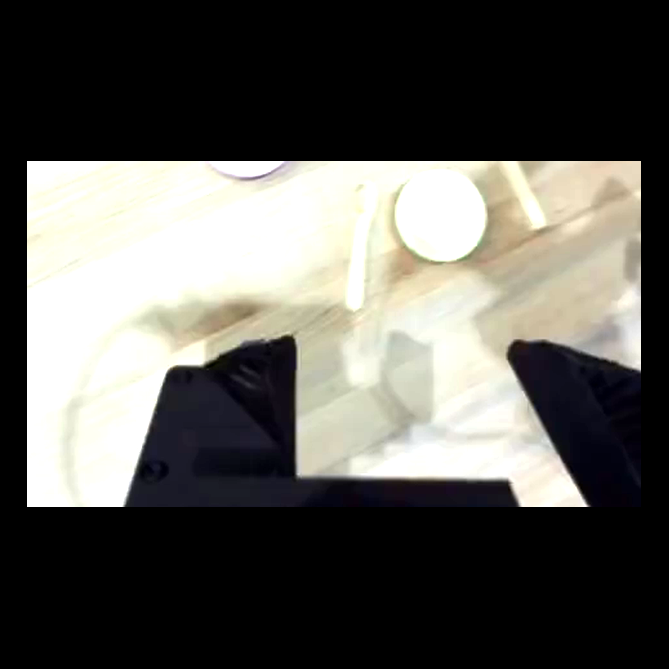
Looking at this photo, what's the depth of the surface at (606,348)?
44.7 centimeters
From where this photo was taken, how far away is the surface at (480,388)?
41.8 centimeters
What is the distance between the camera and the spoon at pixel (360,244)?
39.9 centimeters
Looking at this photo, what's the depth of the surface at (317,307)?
39.1 centimeters
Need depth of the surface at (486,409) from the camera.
41.9 centimeters
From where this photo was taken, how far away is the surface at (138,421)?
35.7 centimeters
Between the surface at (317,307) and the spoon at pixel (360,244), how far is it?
6.5 centimeters
